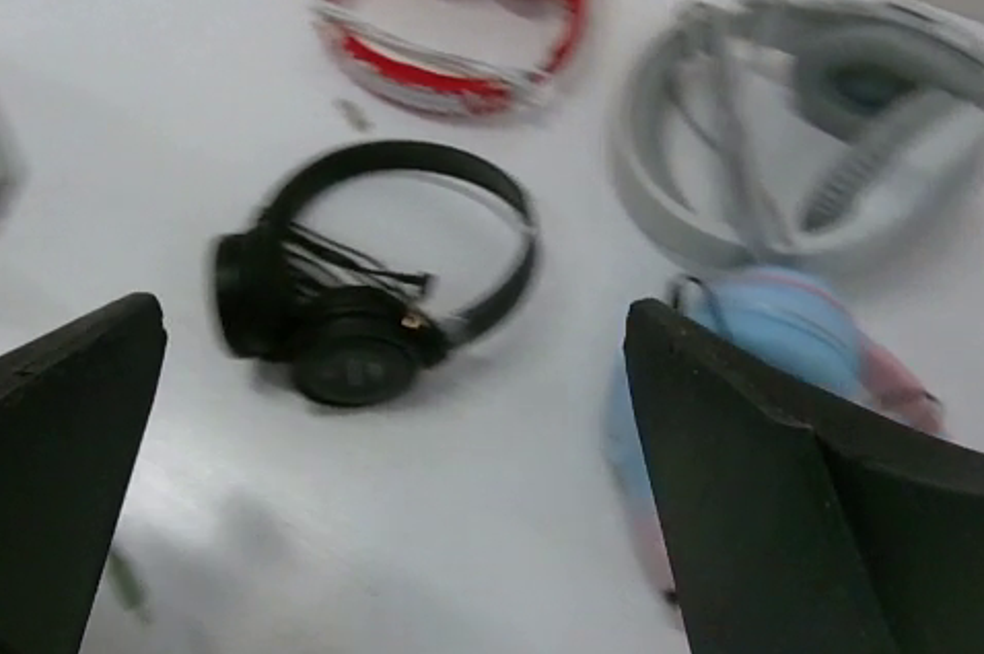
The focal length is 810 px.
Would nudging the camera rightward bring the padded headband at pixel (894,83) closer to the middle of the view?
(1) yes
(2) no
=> (1)
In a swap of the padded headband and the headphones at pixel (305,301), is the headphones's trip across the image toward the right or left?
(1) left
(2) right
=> (2)
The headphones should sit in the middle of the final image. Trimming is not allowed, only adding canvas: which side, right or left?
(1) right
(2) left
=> (2)
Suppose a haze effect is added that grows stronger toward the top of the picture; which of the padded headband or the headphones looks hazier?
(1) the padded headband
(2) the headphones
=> (1)
